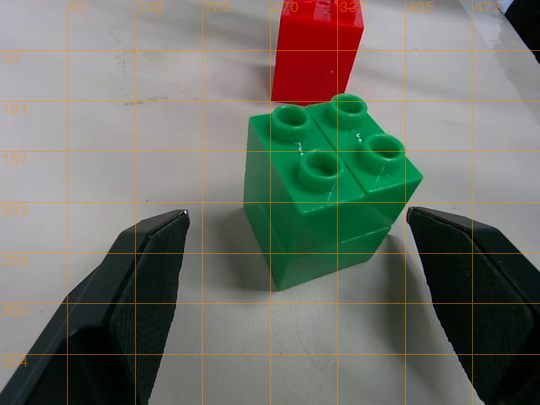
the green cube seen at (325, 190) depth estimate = 74 mm
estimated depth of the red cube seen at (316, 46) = 128 mm
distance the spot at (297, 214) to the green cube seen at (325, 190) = 8 mm
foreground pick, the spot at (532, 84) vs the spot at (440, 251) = the spot at (440, 251)
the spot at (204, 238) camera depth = 103 mm
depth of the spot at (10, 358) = 77 mm
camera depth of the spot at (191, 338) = 84 mm
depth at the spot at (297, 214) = 73 mm
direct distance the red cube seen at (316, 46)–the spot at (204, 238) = 85 mm
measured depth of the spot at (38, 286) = 88 mm
